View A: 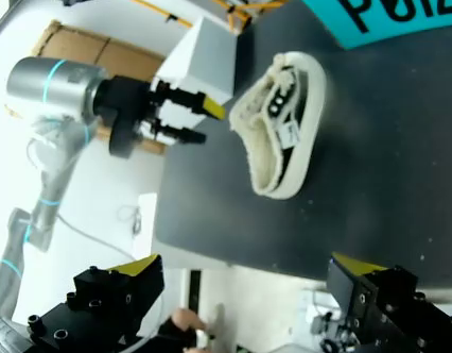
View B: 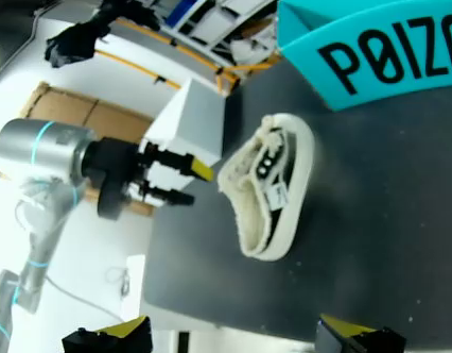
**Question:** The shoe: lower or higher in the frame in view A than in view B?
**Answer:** higher

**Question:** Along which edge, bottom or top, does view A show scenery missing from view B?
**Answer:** bottom

